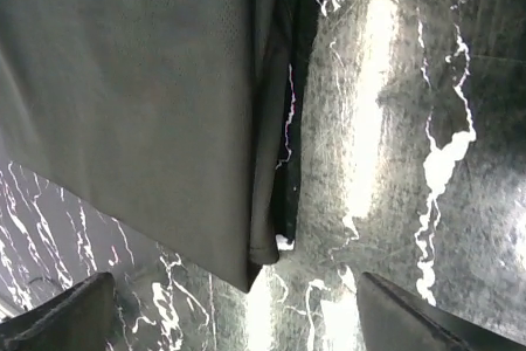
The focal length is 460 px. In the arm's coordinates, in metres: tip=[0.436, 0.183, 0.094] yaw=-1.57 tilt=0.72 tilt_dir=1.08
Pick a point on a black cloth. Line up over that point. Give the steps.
Black cloth: at (139, 53)
Going straight down, the gripper lands at: (348, 186)
Offset right in the image ~ -0.104 m
Offset up in the image ~ 0.049 m
Image right, in the arm's axes = (cos(yaw), sin(yaw)) = (cos(-1.57), sin(-1.57)) = (0.001, -1.000)
Image up, in the arm's axes = (-sin(yaw), cos(yaw)) = (1.000, 0.001)
Move = offset right * image right + offset up * image up = -0.104 * (0.001, -1.000) + 0.049 * (1.000, 0.001) = (0.049, 0.104) m
Target = tip + move = (0.436, 0.183) + (0.049, 0.104) = (0.485, 0.287) m
Length of the move = sqrt(0.049**2 + 0.104**2) = 0.115 m
Lined up before moving (within 0.02 m)? 0.115 >= 0.02, so no
